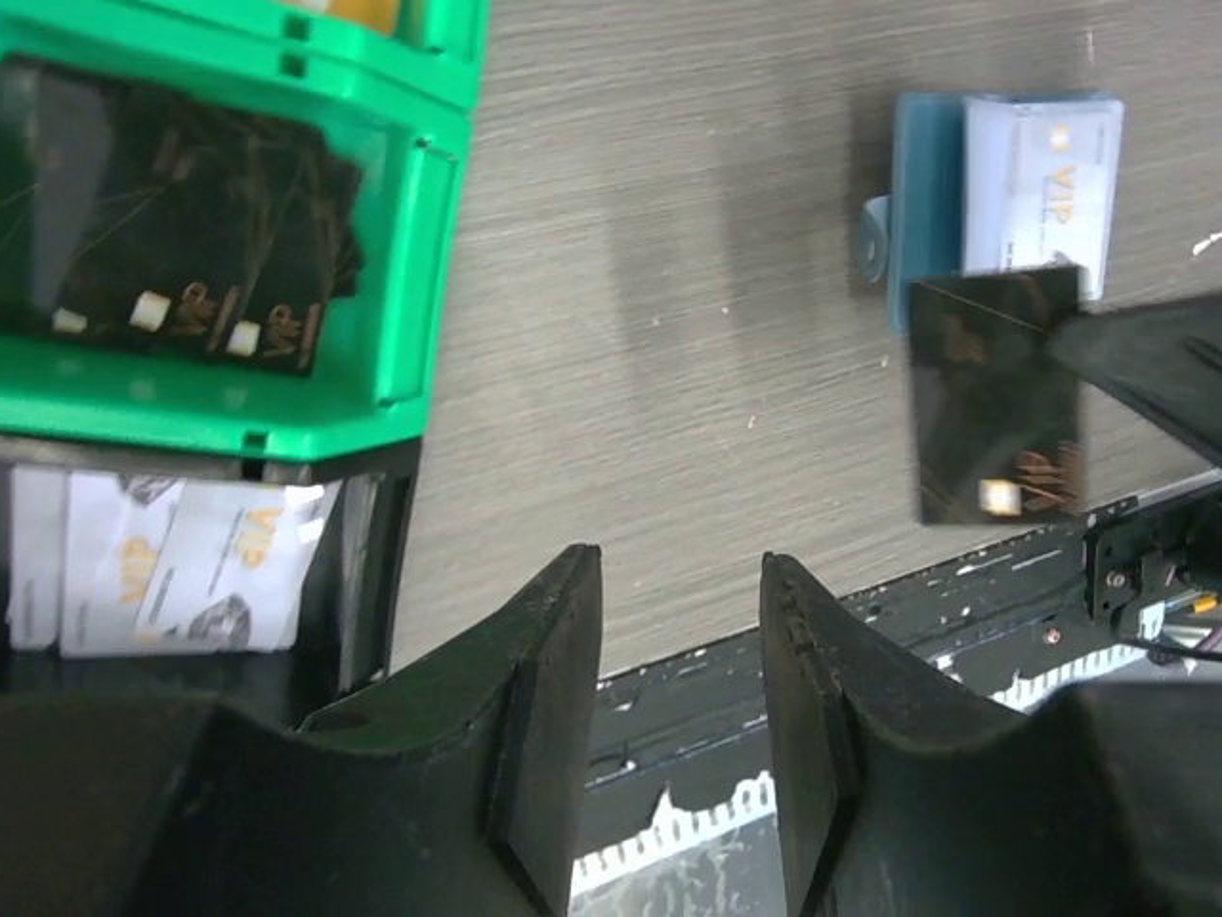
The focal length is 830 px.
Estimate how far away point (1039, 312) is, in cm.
25.2
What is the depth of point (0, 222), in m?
0.277
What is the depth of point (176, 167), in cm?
28.6
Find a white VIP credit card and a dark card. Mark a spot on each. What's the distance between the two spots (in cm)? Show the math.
White VIP credit card: at (243, 535), depth: about 33.4 cm
Dark card: at (991, 390), depth: about 26.4 cm
Offset in the image plane: about 28.4 cm
Depth offset = 33.4 - 26.4 = 7.0 cm
Total distance = sqrt(offset in the image plane^2 + depth offset^2) = sqrt(28.4^2 + 7.0^2) = 29.2 cm
